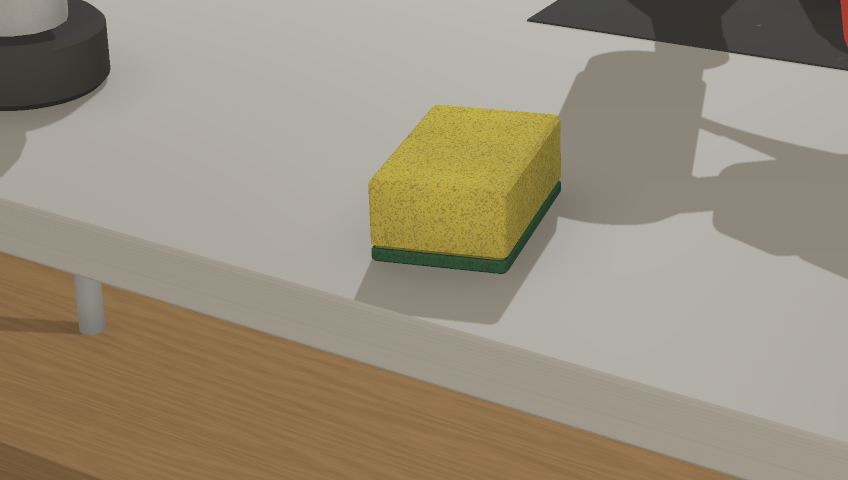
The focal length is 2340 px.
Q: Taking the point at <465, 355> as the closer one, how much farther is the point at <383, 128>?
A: 0.206 m
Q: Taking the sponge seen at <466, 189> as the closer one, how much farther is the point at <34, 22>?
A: 0.208 m
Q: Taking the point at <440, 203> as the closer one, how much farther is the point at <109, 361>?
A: 1.469 m
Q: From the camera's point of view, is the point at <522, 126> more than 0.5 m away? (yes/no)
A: Yes
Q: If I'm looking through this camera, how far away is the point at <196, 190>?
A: 1.093 m
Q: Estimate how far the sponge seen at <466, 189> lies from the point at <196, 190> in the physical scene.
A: 0.163 m
